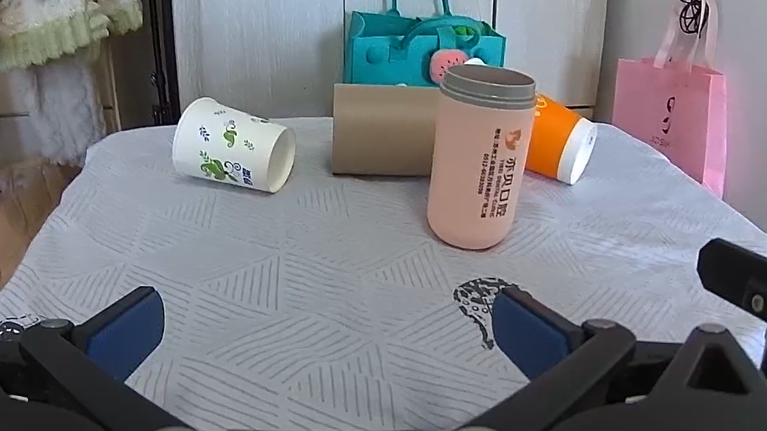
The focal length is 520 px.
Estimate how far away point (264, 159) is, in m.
0.378
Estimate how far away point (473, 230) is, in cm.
31.9
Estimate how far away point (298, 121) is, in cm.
54.8
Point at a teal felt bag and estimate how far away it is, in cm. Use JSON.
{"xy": [386, 49], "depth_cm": 86.9}
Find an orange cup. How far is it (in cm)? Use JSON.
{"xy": [562, 140], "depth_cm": 40.2}
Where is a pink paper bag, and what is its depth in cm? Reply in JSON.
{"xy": [669, 99], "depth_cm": 86.9}
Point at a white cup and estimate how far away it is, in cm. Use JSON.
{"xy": [230, 146], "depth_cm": 38.3}
